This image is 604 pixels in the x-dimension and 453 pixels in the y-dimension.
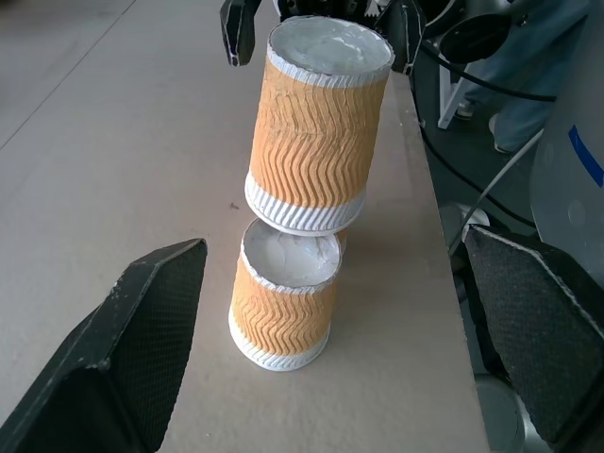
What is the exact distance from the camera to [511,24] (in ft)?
1.161

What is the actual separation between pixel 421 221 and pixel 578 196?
0.114 metres

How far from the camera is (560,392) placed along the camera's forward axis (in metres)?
0.066

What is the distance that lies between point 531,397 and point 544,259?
0.028 metres

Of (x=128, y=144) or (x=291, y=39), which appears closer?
(x=291, y=39)

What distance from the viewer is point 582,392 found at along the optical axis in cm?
6.1

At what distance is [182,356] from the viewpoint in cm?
8.2

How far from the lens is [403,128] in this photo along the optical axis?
0.402m

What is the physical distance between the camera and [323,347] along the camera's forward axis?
236 mm

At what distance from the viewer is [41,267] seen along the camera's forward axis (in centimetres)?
25.8

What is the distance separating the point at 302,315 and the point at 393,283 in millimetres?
107

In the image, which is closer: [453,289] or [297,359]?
[297,359]

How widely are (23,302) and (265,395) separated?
172 mm

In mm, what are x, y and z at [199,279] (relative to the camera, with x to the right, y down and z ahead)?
(-27, 13, 96)

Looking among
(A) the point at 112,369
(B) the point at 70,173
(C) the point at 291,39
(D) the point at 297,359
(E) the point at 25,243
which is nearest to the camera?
(A) the point at 112,369

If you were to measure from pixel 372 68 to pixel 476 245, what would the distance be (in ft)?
0.266

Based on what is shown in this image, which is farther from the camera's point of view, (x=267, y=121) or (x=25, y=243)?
(x=25, y=243)

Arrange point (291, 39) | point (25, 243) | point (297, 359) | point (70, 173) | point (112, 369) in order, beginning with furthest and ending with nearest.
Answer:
1. point (70, 173)
2. point (25, 243)
3. point (297, 359)
4. point (291, 39)
5. point (112, 369)

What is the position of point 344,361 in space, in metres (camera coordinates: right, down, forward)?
(0.026, 0.085, 0.236)

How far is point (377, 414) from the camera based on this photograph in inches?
8.60

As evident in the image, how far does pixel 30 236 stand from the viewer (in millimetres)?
272

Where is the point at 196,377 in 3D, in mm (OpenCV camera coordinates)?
(-64, 90, 222)

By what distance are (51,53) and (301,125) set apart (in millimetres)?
424
